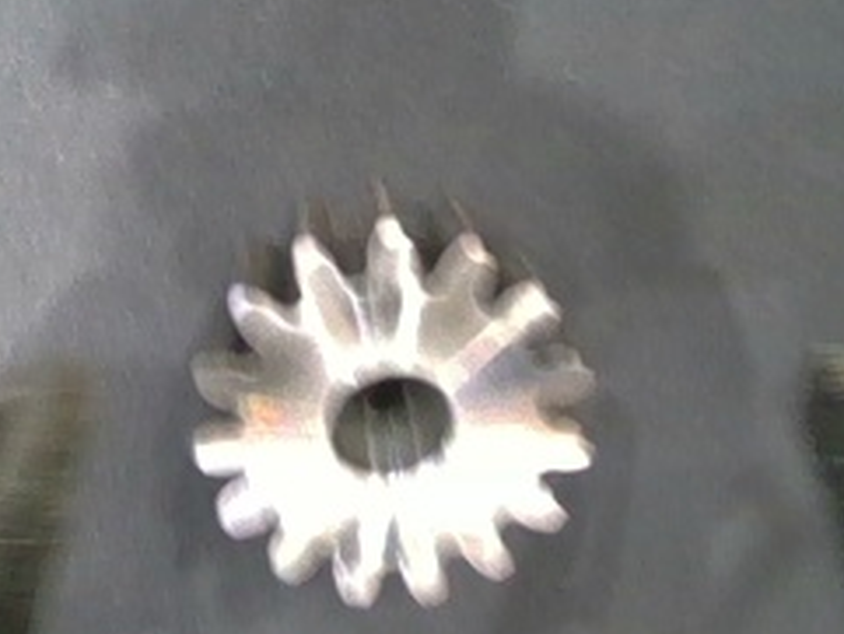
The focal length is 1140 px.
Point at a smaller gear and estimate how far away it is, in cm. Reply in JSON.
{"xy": [404, 383], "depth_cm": 14.7}
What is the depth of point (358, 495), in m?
0.14
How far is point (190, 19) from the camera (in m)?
0.15
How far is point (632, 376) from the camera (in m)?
0.17
